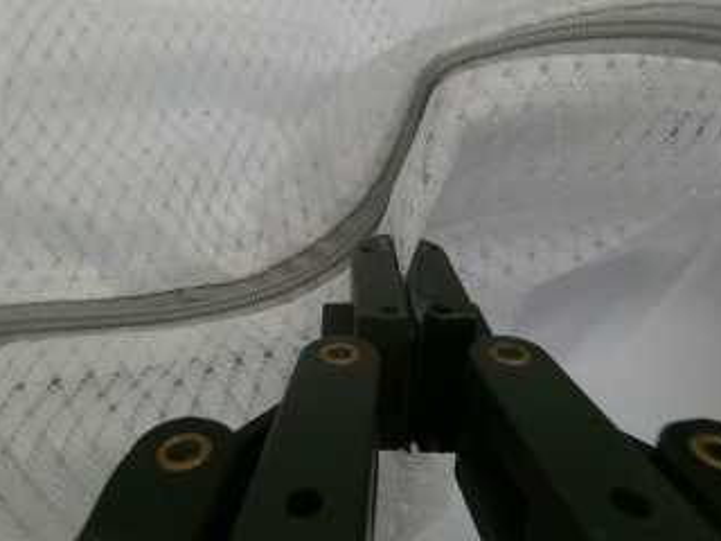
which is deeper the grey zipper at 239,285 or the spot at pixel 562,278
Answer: the spot at pixel 562,278
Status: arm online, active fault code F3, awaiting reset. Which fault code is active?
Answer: F3
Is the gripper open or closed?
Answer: The gripper is closed, or very nearly so.
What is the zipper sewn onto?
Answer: white mesh fabric
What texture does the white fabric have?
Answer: It has a mesh texture with many small holes.
